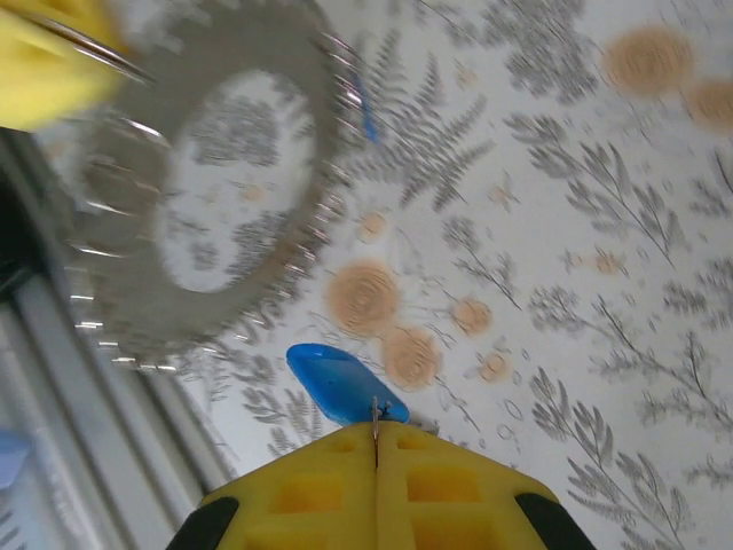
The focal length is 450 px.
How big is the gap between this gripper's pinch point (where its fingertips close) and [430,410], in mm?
135

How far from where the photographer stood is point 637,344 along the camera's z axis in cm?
20.6

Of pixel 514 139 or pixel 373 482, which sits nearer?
pixel 373 482

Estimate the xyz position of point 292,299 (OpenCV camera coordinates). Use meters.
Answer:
(-0.043, 0.014, 0.251)

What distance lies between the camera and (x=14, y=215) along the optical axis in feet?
1.026

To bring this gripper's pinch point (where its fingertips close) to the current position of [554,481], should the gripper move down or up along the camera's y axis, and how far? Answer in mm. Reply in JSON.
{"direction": "down", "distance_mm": 59}

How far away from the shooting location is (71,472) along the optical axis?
25.9 centimetres

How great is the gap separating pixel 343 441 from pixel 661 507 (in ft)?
0.606

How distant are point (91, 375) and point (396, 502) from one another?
276mm

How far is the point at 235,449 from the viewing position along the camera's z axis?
0.241 m

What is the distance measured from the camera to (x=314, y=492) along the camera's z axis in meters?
0.072

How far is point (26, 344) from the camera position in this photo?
28.8 cm

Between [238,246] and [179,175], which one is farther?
[179,175]

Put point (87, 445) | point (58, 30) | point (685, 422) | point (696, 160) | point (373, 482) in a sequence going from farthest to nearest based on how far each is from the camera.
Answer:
point (87, 445)
point (696, 160)
point (685, 422)
point (58, 30)
point (373, 482)

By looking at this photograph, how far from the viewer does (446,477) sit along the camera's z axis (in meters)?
0.071

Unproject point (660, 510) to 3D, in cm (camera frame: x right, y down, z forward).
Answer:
(12.5, 10.2, 19.1)

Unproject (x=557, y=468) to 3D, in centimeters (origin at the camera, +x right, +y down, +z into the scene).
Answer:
(8.6, 8.9, 20.3)

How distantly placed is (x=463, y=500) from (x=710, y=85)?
0.254 meters

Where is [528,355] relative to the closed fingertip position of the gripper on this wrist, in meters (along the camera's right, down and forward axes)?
(0.076, 0.004, 0.123)

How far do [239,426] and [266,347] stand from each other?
0.045m

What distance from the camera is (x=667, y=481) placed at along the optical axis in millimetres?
192

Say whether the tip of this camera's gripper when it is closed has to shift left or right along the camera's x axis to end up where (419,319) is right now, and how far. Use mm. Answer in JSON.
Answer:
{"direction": "right", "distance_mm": 25}

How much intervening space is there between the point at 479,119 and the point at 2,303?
13.07 inches

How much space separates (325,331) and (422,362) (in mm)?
54

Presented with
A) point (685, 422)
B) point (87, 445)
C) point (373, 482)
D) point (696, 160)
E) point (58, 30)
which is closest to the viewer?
point (373, 482)

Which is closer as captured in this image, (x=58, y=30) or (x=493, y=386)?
(x=58, y=30)

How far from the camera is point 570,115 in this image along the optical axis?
9.27 inches
